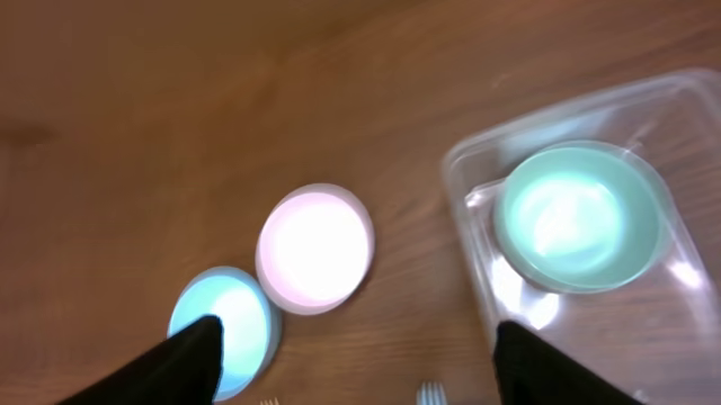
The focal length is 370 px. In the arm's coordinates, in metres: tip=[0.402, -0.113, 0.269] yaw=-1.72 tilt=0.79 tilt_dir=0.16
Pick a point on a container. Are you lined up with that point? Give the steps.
Container: pixel (639, 330)
Going straight down, the gripper lands at: (445, 319)
Gap right in the picture ≈ 0.159 m
Gap up in the picture ≈ -0.006 m
Picture right, in the arm's axes = (cos(yaw), sin(yaw)) = (cos(-1.72), sin(-1.72)) = (-0.149, -0.989)
Picture up, in the arm's axes = (-sin(yaw), cos(yaw)) = (0.989, -0.149)
Move = gap right · picture right + gap up · picture up = 0.159 · (-0.149, -0.989) + (-0.006) · (0.989, -0.149) = (-0.030, -0.156) m
Goal = tip + move = (0.402, -0.113) + (-0.030, -0.156) = (0.372, -0.269) m
Distance to move = √((-0.030)² + (-0.156)²) = 0.159 m
Lined up (within 0.02 m)? 0.159 ≥ 0.02, so no
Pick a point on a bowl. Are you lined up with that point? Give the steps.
Bowl: pixel (584, 201)
Going straight down, the gripper lands at: (445, 319)
Gap right in the picture ≈ 0.124 m
Gap up in the picture ≈ 0.097 m
Picture right, in the arm's axes = (cos(yaw), sin(yaw)) = (cos(-1.72), sin(-1.72)) = (-0.149, -0.989)
Picture up, in the arm's axes = (-sin(yaw), cos(yaw)) = (0.989, -0.149)
Move = gap right · picture right + gap up · picture up = 0.124 · (-0.149, -0.989) + 0.097 · (0.989, -0.149) = (0.077, -0.137) m
Goal = tip + move = (0.402, -0.113) + (0.077, -0.137) = (0.479, -0.250) m
Distance to move = √(0.077² + (-0.137)²) = 0.157 m
Lined up (within 0.02 m)? 0.157 ≥ 0.02, so no
